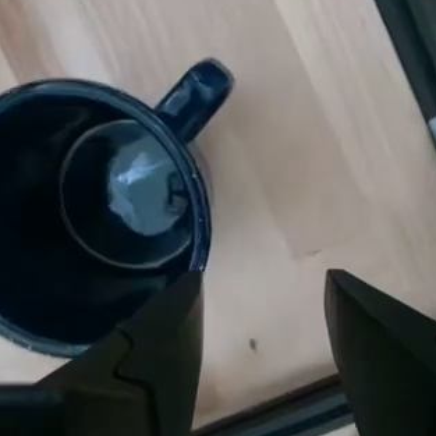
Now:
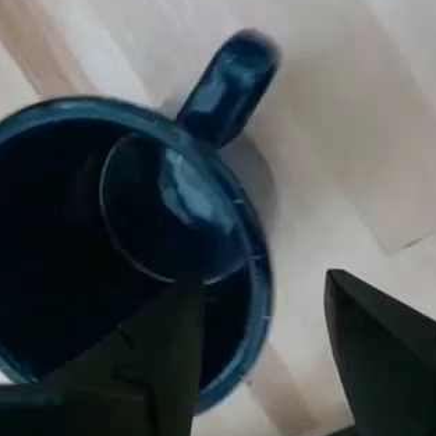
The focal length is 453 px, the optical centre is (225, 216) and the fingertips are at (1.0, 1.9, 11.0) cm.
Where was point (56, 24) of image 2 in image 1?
[46, 28]
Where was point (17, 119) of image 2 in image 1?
[24, 89]
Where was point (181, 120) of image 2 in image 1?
[156, 114]
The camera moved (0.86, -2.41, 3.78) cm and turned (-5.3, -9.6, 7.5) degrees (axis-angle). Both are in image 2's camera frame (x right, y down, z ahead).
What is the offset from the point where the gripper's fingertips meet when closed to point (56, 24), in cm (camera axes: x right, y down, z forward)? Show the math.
Same point in image 1: (46, 28)
Lens distortion: small
With the camera's turn undone = (46, 28) rotated by (5.3, 9.6, -7.5) degrees = (99, 9)
Disparity in x = 99 - 56 = 43 px
Pixels from centre = 99 - 225 = -126 px
Depth = (focal length × move right - pixels from centre × move ahead) / disparity = (453 × 0.86 - (-126) × 3.78) / 43 = (389.58 - (-476.28)) / 43 = 865.86 / 43 = 20.1 cm
Right of the camera = (x - centre x) × depth / focal length = (56 - 225) × 20.1 / 453 = -7.5 cm
Down from the camera = (y - centre y) × depth / focal length = (24 - 216) × 20.1 / 453 = -8.5 cm
Offset = (right, down, depth) - fingertips = (-7.5, -8.5, 20.1) - (1.0, 1.9, 11.0) = (-8.5, -10.4, 9.1) cm
Between the fingers? no
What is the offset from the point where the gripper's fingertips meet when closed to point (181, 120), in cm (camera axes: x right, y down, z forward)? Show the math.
Same point in image 1: (156, 114)
Lens distortion: small
With the camera's turn undone = (156, 114) rotated by (5.3, 9.6, -7.5) degrees = (216, 76)
Disparity in y = 76 - 120 = -44 px
Pixels from centre = 76 - 216 = -140 px
Depth = (focal length × move down - pixels from centre × move ahead) / disparity = (453 × (-2.41) - (-140) × 3.78) / (-44) = (-1091.73 - (-529.2)) / (-44) = -562.53 / (-44) = 12.8 cm
Right of the camera = (x - centre x) × depth / focal length = (181 - 225) × 12.8 / 453 = -1.2 cm
Down from the camera = (y - centre y) × depth / focal length = (120 - 216) × 12.8 / 453 = -2.7 cm
Offset = (right, down, depth) - fingertips = (-1.2, -2.7, 12.8) - (1.0, 1.9, 11.0) = (-2.2, -4.6, 1.8) cm
Between the fingers? no
